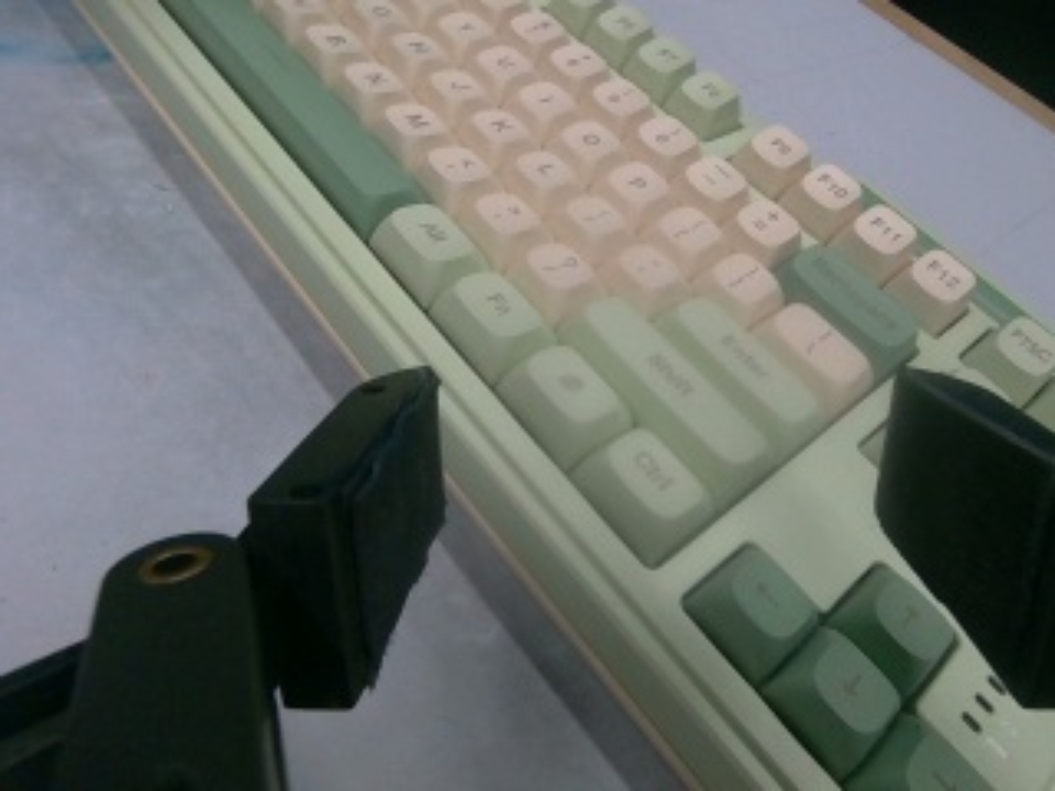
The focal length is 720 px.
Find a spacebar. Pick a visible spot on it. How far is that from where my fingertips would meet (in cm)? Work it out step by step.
Where the fingertips would meet: pixel (661, 437), depth ≈ 11.2 cm
Spacebar: pixel (361, 179), depth ≈ 15.9 cm
Ahead = object depth - fingertip depth = 15.9 - 11.2 = 4.7 cm
Right of the fingertips ≈ -6.3 cm
Down from the fingertips ≈ -5.4 cm
Distance = sqrt(ahead^2 + right^2 + down^2) = sqrt(4.7^2 + (-6.3)^2 + (-5.4)^2) = 9.5 cm
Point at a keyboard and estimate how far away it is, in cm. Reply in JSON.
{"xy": [522, 196], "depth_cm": 17.4}
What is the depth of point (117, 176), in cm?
17.7
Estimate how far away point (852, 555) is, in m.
0.138
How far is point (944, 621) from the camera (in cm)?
12.9
